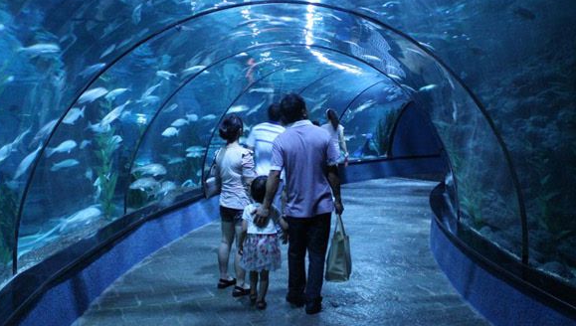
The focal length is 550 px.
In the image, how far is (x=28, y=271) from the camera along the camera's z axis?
5.05 m

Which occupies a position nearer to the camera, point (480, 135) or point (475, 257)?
point (475, 257)

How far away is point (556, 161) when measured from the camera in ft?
16.0

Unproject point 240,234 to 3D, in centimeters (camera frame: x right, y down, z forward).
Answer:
(-47, 70, 543)

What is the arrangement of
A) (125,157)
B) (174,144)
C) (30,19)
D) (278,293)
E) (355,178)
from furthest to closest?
1. (355,178)
2. (174,144)
3. (125,157)
4. (278,293)
5. (30,19)

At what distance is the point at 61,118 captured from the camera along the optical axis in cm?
612

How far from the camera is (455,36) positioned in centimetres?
645

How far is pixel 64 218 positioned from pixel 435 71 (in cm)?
612

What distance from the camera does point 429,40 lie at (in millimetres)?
7214

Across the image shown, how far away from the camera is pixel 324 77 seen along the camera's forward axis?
18.9 meters

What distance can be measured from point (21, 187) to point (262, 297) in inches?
111

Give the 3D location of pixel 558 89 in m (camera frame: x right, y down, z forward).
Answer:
(2.29, -0.62, 4.65)

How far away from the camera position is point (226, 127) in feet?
18.6

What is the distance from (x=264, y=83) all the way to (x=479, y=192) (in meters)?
10.8

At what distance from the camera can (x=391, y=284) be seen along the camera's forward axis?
6.18 m

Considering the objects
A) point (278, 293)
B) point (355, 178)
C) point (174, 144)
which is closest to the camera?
point (278, 293)

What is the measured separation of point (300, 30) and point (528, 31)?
6115mm

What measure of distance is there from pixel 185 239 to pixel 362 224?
3.29 metres

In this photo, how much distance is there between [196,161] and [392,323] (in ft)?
30.4

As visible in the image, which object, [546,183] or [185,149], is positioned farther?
[185,149]

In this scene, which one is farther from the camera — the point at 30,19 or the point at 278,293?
the point at 278,293

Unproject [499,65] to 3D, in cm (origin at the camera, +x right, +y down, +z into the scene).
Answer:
(222, -103, 575)

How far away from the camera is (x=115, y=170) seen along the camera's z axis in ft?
30.9
